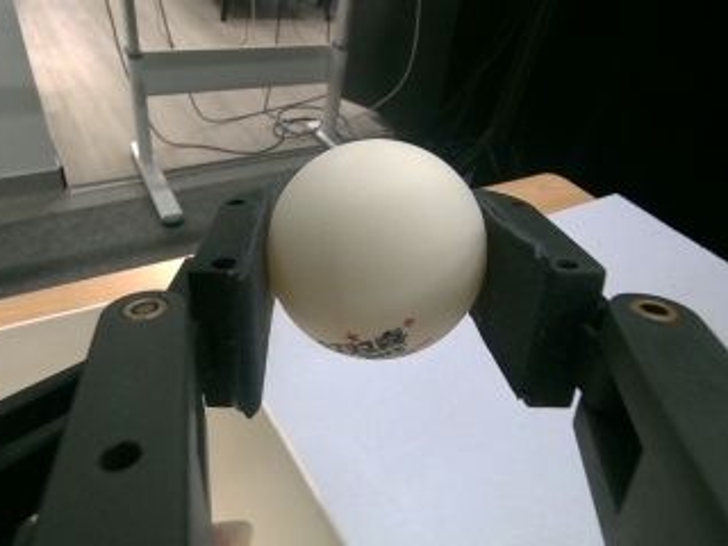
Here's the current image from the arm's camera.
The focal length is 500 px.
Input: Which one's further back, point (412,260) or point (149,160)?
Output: point (149,160)
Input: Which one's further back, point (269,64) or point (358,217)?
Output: point (269,64)
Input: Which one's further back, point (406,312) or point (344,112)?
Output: point (344,112)
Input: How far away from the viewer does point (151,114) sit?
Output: 2.18 meters
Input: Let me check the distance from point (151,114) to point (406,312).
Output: 2.41 meters
